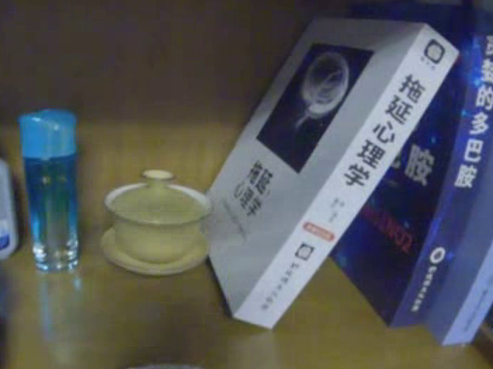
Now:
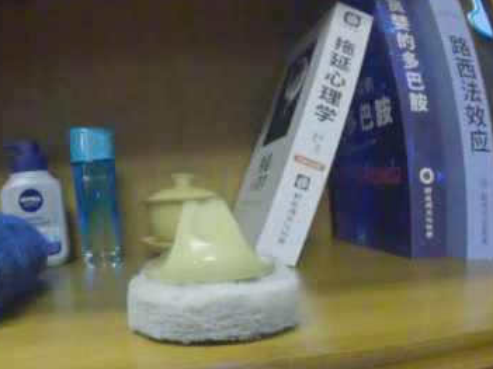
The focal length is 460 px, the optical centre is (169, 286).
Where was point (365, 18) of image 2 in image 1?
[450, 53]
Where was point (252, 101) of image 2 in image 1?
[256, 65]
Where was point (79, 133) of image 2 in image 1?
[33, 123]
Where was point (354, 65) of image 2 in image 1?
[414, 115]
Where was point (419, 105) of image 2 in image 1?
[465, 180]
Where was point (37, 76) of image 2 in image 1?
out of view
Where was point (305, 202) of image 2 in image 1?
[301, 272]
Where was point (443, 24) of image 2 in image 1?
out of view
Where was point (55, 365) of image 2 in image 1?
out of view
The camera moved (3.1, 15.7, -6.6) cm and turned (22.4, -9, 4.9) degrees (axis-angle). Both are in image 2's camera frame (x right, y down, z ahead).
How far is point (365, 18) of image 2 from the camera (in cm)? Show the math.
In image 1: (450, 53)
Lens distortion: too large to triangulate
Estimated depth ≈ 28.7 cm
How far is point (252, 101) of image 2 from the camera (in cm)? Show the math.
In image 1: (256, 65)
Lens distortion: too large to triangulate
Estimated depth ≈ 46.6 cm
